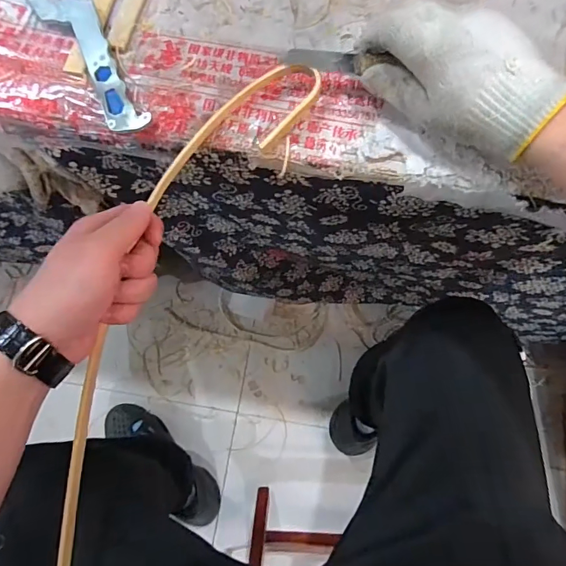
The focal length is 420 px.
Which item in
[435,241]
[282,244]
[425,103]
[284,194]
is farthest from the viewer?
[282,244]

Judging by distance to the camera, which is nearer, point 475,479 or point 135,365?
point 475,479

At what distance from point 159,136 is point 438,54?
0.223 m

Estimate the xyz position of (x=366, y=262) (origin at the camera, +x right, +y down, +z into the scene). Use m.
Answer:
(0.123, -0.032, 0.622)

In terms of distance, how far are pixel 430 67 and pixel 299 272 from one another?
0.537m

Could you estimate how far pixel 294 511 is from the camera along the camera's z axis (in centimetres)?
93.3

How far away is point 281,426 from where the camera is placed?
968mm

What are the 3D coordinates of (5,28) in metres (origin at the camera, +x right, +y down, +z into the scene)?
(-0.247, -0.227, 0.360)

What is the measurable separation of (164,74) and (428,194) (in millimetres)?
246

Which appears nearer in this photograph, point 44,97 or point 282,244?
point 44,97

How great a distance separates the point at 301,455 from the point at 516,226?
0.733 metres

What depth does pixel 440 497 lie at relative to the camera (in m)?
0.434

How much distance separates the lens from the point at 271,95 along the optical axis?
1.140ft

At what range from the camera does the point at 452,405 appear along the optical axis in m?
0.453

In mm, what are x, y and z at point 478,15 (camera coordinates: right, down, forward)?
(138, -188, 280)

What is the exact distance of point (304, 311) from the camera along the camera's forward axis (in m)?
1.017

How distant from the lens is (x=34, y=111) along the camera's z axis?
344 millimetres

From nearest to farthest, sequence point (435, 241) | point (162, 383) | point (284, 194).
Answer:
point (284, 194) → point (435, 241) → point (162, 383)

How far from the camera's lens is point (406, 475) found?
447 mm

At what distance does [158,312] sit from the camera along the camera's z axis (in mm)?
1020

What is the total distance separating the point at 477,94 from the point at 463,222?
0.492 feet

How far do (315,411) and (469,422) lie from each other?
0.562 meters

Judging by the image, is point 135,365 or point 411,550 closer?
point 411,550
